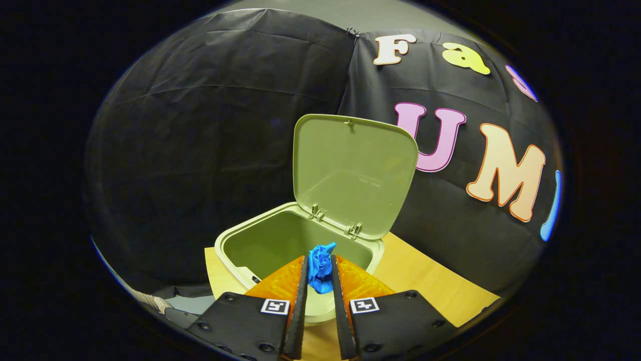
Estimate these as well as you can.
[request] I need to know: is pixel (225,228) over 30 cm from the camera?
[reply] Yes
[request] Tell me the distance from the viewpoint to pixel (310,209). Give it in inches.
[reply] It's 12.3 in away.
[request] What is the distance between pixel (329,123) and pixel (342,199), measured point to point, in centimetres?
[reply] Close to 13.2 cm.
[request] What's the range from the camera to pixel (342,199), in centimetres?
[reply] Its depth is about 25.8 cm.
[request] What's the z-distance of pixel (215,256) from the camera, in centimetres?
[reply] About 45.0 cm.
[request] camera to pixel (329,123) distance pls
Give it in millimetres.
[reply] That's 208 mm.
